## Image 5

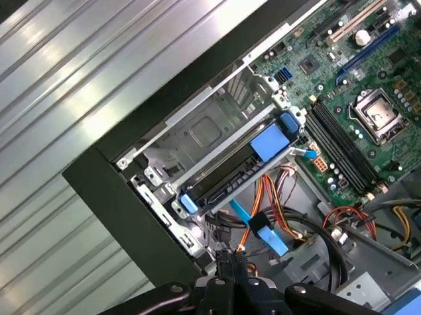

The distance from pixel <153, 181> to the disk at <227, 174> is 62 mm.
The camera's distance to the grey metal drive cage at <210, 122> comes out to 374 mm.
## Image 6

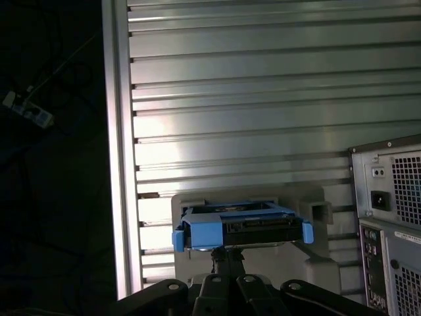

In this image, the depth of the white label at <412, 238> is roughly 269 mm.
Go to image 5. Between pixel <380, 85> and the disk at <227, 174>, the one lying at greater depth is pixel <380, 85>.
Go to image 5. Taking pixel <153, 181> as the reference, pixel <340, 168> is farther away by 136 mm.
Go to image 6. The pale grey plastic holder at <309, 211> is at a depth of 329 mm.
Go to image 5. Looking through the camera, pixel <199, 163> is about 222 mm away.
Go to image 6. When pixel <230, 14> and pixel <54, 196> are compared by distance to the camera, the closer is pixel <230, 14>.
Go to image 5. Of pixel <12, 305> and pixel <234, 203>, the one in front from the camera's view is pixel <234, 203>.
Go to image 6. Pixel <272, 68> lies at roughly 382 mm from the camera.
